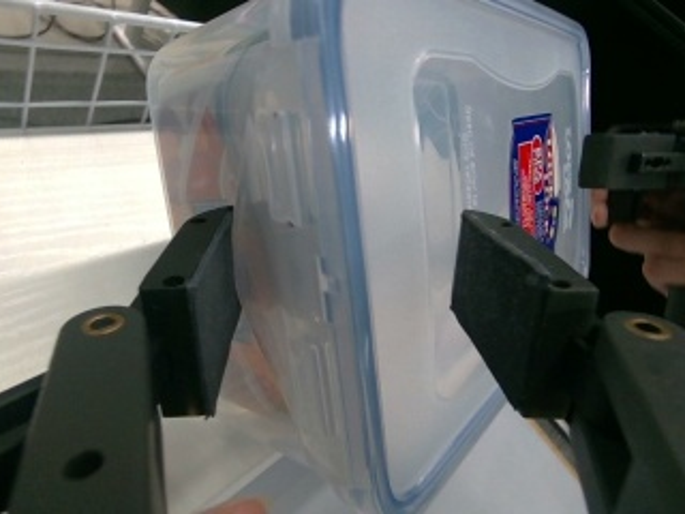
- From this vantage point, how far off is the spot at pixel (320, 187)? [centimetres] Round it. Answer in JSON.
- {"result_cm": 10}
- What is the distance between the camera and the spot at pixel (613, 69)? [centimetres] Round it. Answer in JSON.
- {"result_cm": 110}
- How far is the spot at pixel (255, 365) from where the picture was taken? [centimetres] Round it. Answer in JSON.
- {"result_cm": 14}
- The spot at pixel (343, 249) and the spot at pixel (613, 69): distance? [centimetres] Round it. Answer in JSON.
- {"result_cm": 126}
